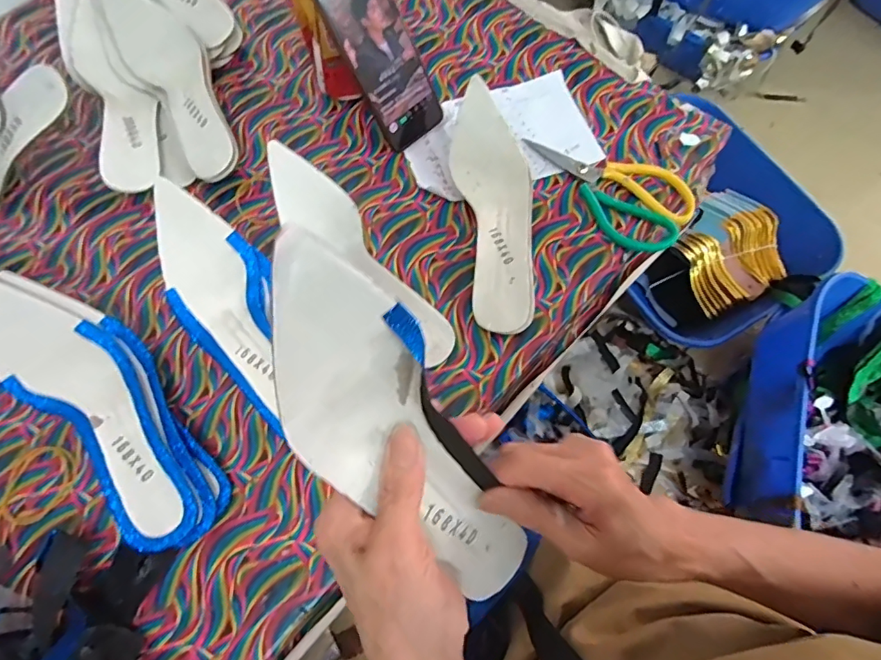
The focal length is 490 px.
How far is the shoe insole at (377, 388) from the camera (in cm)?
24.9
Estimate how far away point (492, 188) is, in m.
0.451
